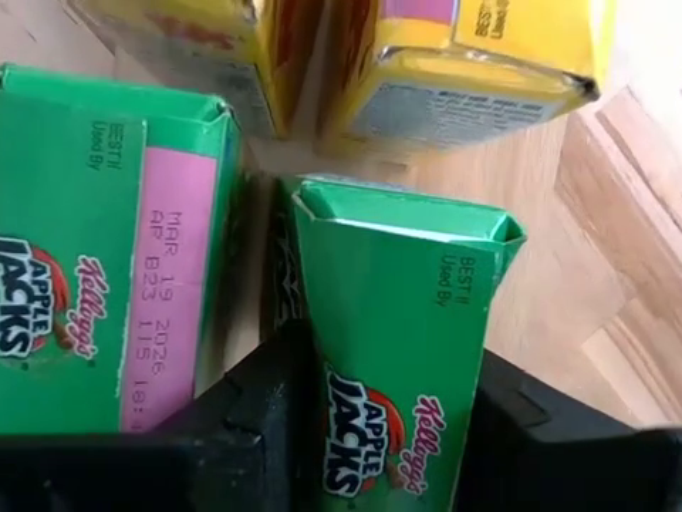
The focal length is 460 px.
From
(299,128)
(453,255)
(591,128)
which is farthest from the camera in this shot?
(591,128)

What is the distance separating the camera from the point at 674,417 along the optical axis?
11.03 inches

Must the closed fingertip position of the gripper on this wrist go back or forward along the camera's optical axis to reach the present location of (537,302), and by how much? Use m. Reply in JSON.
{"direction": "forward", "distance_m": 0.153}

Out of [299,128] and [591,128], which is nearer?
[299,128]

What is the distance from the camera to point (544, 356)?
0.266m

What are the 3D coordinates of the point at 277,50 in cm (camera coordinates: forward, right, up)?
(10.7, -1.5, 4.8)

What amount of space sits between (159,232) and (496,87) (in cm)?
6.4

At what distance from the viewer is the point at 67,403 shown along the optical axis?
7.4 centimetres

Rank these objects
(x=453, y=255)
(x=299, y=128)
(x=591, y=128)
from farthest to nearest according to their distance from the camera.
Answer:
(x=591, y=128)
(x=299, y=128)
(x=453, y=255)

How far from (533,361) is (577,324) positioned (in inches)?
1.30

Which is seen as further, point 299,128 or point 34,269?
point 299,128

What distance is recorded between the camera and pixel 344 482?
74mm

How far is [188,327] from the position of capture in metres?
0.077

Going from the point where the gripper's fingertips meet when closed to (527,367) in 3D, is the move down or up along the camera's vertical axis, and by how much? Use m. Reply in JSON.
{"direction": "down", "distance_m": 0.045}

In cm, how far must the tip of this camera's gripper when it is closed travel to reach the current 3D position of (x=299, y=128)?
11.4

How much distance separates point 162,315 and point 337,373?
30 millimetres

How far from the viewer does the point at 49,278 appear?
71 millimetres

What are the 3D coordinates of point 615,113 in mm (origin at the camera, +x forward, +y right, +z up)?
(258, 151, 79)

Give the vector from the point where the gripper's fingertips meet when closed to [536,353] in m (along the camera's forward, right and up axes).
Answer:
(0.156, 0.105, -0.037)

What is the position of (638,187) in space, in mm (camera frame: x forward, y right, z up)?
(264, 167, 39)

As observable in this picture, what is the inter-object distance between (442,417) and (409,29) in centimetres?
6.3

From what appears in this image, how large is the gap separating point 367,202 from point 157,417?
51 millimetres

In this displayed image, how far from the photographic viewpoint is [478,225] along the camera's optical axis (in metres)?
0.075

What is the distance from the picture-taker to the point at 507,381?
73mm

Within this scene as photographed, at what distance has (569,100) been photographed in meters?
0.086

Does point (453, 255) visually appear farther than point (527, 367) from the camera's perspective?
No

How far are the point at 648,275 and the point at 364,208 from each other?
0.862 ft
